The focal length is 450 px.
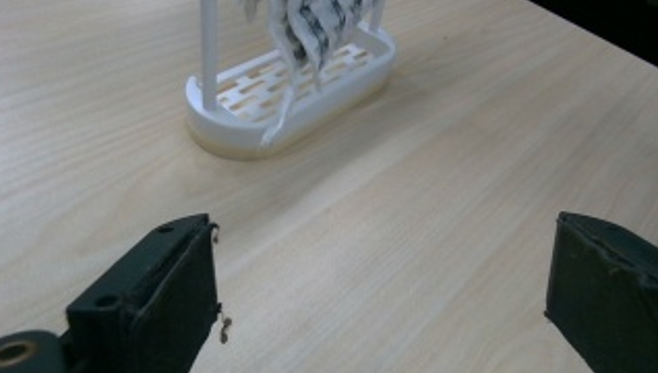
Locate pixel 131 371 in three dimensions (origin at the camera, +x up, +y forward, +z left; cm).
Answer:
(-2.7, 6.5, 2.9)

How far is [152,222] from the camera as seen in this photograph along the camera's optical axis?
8.76 inches

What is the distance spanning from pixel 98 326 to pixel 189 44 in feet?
1.001

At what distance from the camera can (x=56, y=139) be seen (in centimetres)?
24.9

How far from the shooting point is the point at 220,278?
0.207 metres

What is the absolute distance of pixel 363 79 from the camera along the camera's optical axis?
304 mm

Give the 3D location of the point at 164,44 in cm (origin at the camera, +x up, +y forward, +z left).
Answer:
(10.1, 32.9, 11.7)

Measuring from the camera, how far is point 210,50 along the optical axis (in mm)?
221

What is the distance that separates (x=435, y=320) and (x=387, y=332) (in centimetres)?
2.5

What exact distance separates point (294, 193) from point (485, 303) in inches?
4.56

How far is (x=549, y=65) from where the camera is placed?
415 mm

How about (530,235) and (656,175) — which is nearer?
(530,235)

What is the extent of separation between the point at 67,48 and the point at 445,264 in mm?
279

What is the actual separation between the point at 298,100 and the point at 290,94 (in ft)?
0.174

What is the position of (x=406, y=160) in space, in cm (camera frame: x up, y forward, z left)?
(1.6, 28.7, -5.0)

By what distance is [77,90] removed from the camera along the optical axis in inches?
11.04

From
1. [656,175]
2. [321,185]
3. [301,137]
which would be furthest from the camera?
[656,175]

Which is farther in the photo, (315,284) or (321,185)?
(321,185)

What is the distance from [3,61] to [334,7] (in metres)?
0.210

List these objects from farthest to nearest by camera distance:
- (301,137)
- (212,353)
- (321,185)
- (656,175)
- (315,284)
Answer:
(656,175) > (301,137) > (321,185) > (315,284) > (212,353)

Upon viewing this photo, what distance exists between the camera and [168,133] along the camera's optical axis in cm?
26.7

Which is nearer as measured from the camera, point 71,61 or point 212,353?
point 212,353

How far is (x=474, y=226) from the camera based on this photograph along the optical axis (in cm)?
25.6
